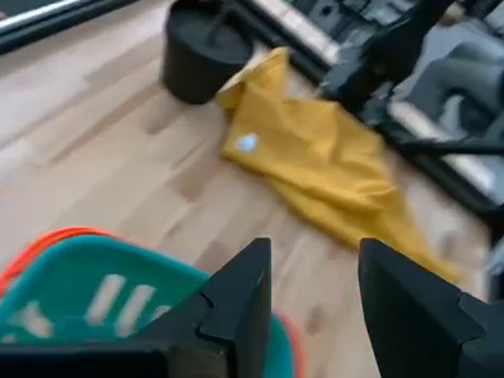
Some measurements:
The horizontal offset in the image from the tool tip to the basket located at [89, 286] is 0.178 meters left.
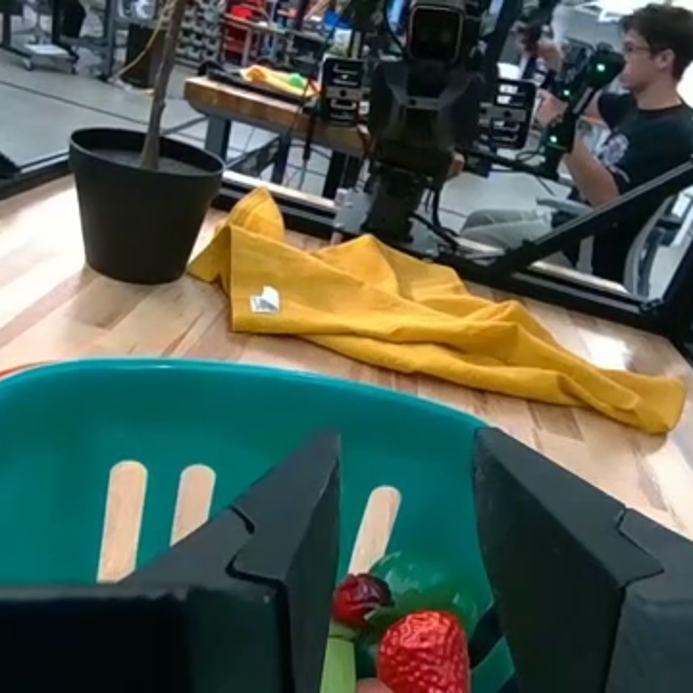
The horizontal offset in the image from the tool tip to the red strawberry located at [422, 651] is 0.010 meters right.
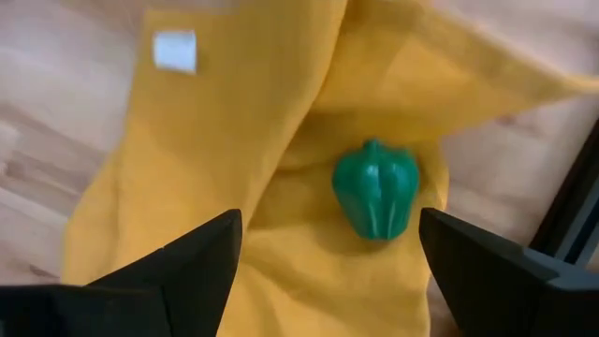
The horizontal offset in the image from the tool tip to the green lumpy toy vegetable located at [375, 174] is 0.026 meters right.
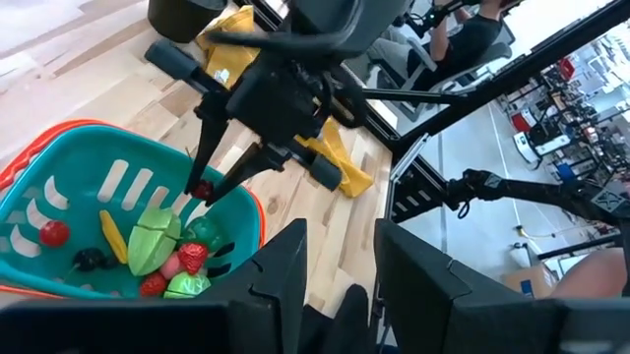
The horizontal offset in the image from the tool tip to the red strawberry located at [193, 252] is 0.149 meters left.
